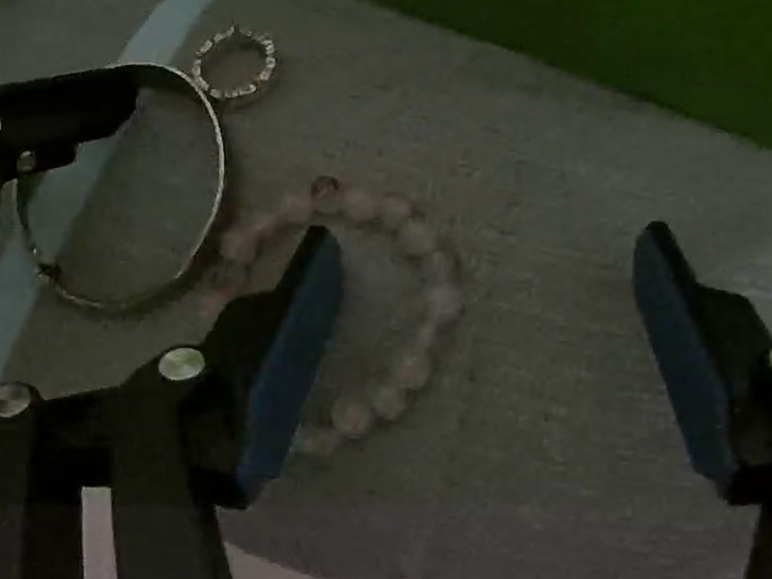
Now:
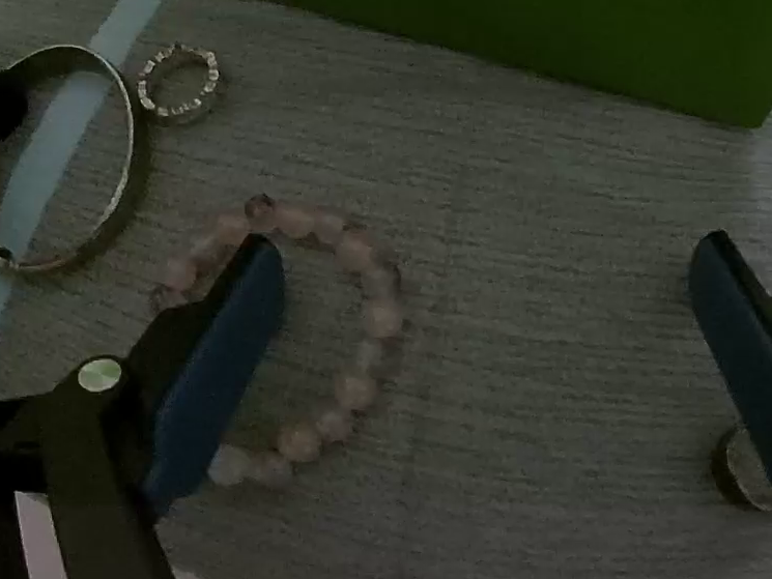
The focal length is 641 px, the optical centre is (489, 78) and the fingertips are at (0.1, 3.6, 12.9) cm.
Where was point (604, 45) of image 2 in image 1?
[659, 58]
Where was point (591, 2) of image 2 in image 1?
[652, 17]
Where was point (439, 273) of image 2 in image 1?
[493, 262]
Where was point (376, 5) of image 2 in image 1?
[441, 2]
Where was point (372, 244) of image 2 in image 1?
[433, 231]
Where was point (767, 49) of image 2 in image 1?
out of view
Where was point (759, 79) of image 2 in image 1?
out of view
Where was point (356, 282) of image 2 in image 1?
[414, 265]
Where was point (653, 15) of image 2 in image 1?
[710, 34]
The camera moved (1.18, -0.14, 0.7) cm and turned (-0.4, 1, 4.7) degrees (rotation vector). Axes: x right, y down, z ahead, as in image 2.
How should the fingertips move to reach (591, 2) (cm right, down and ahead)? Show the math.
Same point in image 1: (652, 17)
Lens distortion: too large to triangulate
Estimated depth ≈ 12.8 cm
Right of the camera = (x - centre x) · depth / focal length = (591 - 489) · 12.8 / 641 = 2.0 cm
Down from the camera = (y - centre y) · depth / focal length = (2 - 78) · 12.8 / 641 = -1.5 cm
Offset = (right, down, depth) - fingertips = (2.0, -1.5, 12.8) - (0.1, 3.6, 12.9) = (1.9, -5.1, -0.1) cm
Between the fingers? no
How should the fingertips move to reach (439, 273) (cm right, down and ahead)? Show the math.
Same point in image 1: (493, 262)
Lens distortion: small
With the camera's turn undone = (493, 262) rotated by (0.4, -1, -4.7) degrees = (497, 257)
Disparity in x = 497 - 439 = 58 px
Pixels from centre = 497 - 489 = 8 px
Depth = (focal length · move right - pixels from centre · move ahead) / disparity = (641 · 1.18 - 8 · 0.7) / 58 = (756.38 - 5.6) / 58 = 750.78 / 58 = 12.9 cm
Right of the camera ≈ -1.0 cm
Down from the camera ≈ 4.1 cm
Offset = (right, down, depth) - fingertips = (-1.0, 4.1, 12.9) - (0.1, 3.6, 12.9) = (-1.1, 0.5, 0.0) cm
Between the fingers? yes
